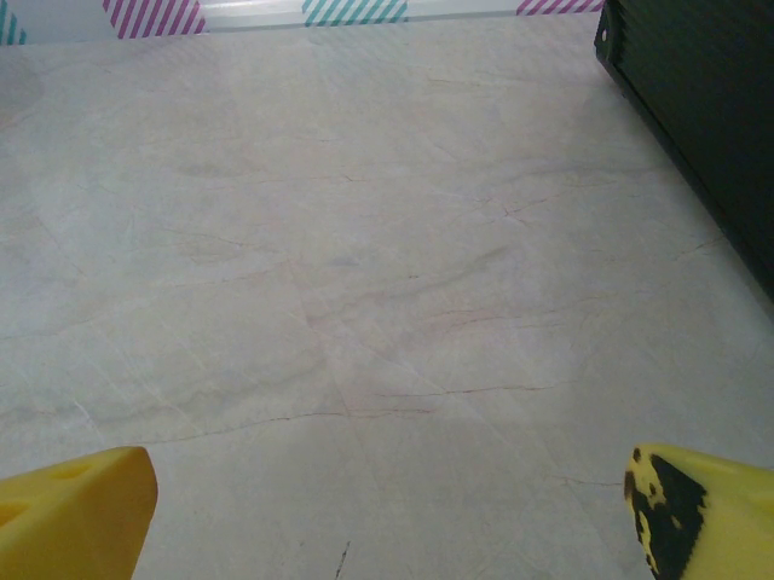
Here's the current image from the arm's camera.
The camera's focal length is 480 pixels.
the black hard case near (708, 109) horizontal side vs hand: Right
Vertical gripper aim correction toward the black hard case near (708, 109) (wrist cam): Up
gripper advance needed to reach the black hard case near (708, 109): 0.140 meters
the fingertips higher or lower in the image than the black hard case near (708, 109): Lower
